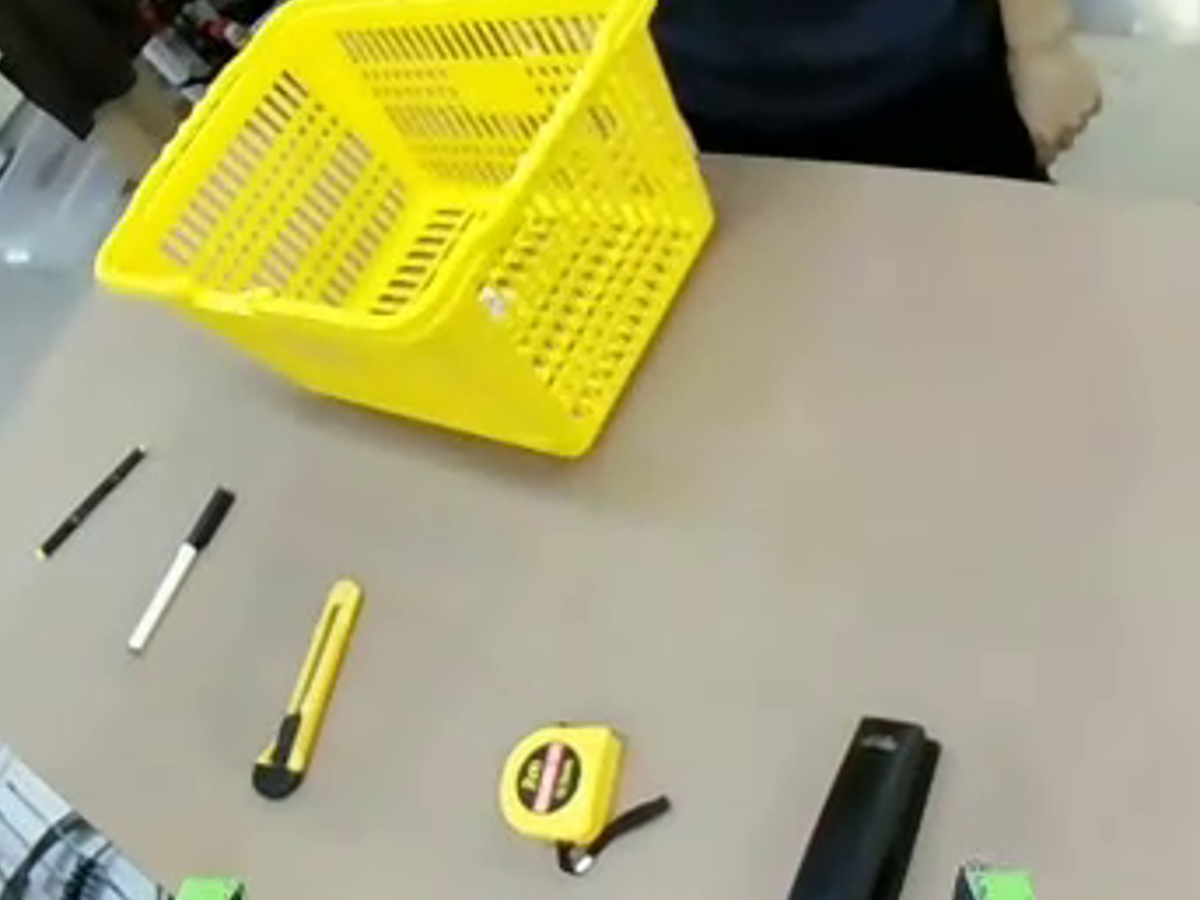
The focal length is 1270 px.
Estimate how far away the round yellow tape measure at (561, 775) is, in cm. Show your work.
Physical size ≈ 6.7 cm
Edges: (533, 737), (609, 841)
Apparent size = √((609 - 533)² + (841 - 737)²) = 129 px
Depth = focal length × physical size / apparent size = 1270 × 6.7 / 129 = 66.0 cm
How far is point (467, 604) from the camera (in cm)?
75.1
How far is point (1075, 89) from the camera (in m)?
0.937
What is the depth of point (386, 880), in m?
0.682
